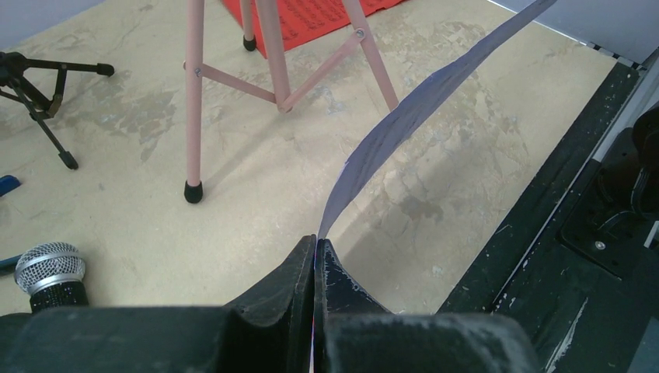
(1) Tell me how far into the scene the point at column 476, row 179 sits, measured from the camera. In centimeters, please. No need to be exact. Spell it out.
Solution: Thirty-nine centimetres
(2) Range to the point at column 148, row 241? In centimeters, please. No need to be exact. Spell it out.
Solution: Thirty-six centimetres
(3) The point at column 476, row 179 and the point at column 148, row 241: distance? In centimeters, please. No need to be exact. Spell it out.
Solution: Thirty-eight centimetres
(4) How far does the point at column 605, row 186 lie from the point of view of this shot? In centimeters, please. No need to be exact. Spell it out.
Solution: Thirty-six centimetres
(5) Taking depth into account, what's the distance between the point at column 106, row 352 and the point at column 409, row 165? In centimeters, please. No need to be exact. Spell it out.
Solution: Thirty-nine centimetres
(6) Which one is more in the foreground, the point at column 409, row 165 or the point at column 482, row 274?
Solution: The point at column 482, row 274
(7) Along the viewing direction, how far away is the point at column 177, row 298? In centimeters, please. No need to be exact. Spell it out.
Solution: Thirty-three centimetres
